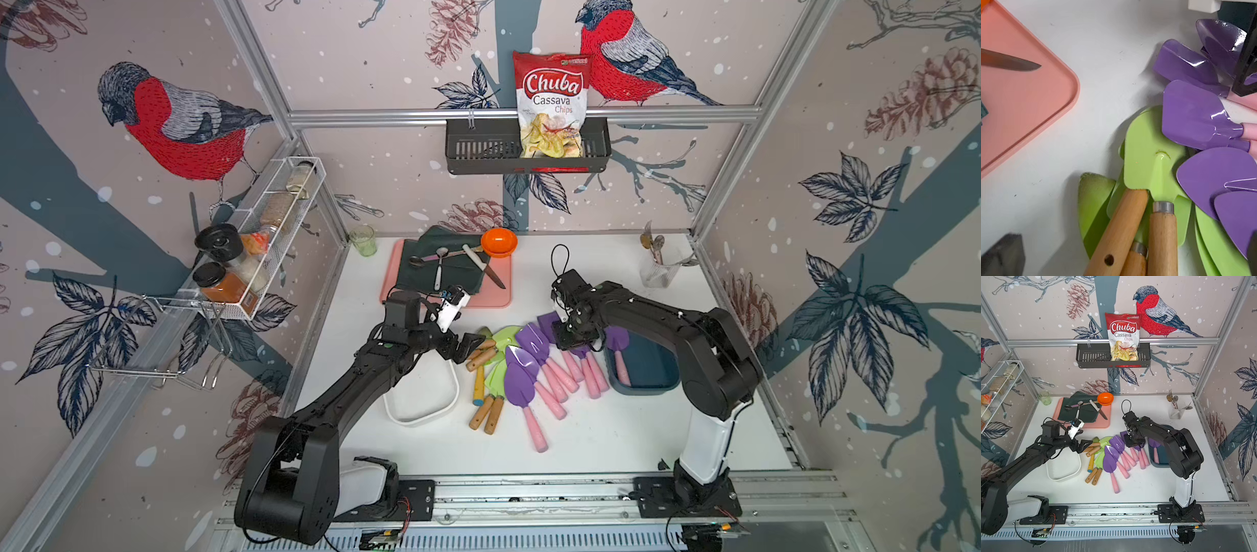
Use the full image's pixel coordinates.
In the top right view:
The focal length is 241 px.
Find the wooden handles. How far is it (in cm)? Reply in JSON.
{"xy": [1163, 253], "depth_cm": 18.1}
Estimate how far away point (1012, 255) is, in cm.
8.8
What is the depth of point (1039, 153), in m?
0.243
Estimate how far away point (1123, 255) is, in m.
0.174
